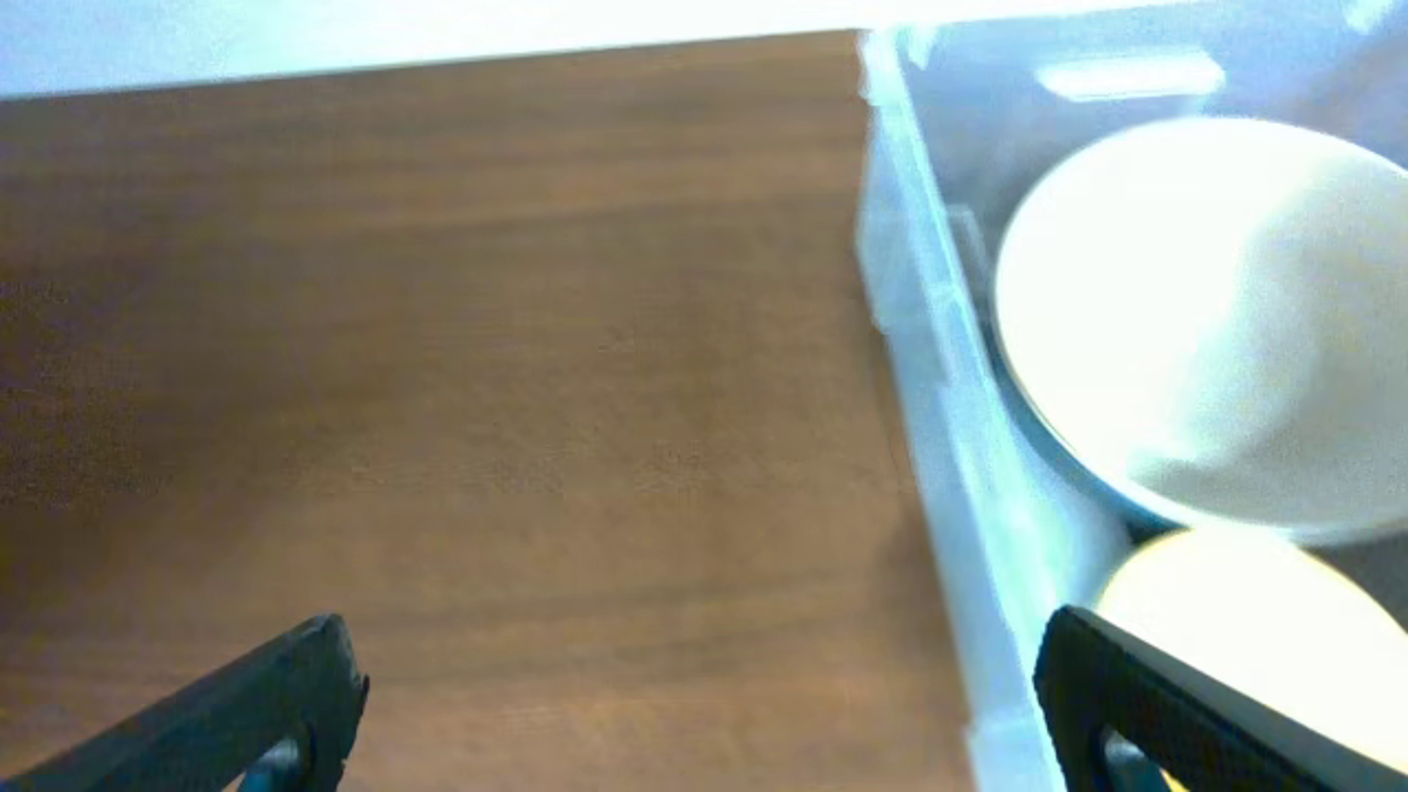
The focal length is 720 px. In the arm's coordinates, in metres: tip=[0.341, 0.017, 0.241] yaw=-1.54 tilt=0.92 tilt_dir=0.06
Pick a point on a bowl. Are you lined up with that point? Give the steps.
Bowl: pixel (1200, 289)
Going straight down, the gripper lands at: (721, 723)
Gap right in the image ≈ 0.255 m
Gap up in the image ≈ 0.208 m
Image right, in the arm's axes = (cos(yaw), sin(yaw)) = (cos(-1.54), sin(-1.54)) = (0.031, -1.000)
Image up, in the arm's axes = (-sin(yaw), cos(yaw)) = (1.000, 0.031)
Move = gap right × image right + gap up × image up = 0.255 × (0.031, -1.000) + 0.208 × (1.000, 0.031) = (0.216, -0.249) m
Target = tip + move = (0.341, 0.017) + (0.216, -0.249) = (0.557, -0.232) m
Distance to move = √(0.216² + (-0.249)²) = 0.330 m
Lined up (within 0.02 m)? 0.330 ≥ 0.02, so no
